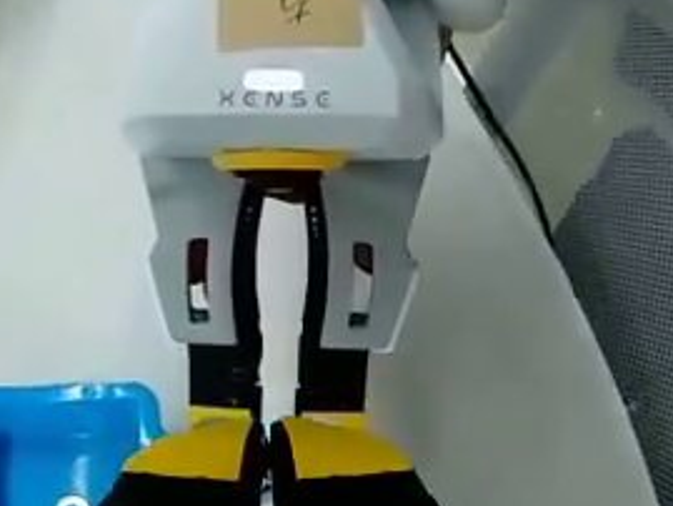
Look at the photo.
(1) I want to know how far the point at (x=211, y=437) is from the camera. No need to be exact. Reply in plain English.
Solution: Maybe 11 cm.
(2) How much further from the lens than the point at (x=389, y=106) is the point at (x=669, y=356)? No need to be exact. Reply in plain English.
Solution: Looks like 18 cm.
(3) Can you tell how far the point at (x=426, y=209) is from the camera? No need to be exact. Reply in plain English.
Solution: Estimated at 33 cm.
(4) the depth at the point at (x=489, y=499)? No need to be exact. Reply in plain English.
Solution: Somewhere near 24 cm.
(5) what is distance of the point at (x=556, y=442) to the camera
No need to be exact. Reply in plain English.
Solution: Somewhere near 25 cm.
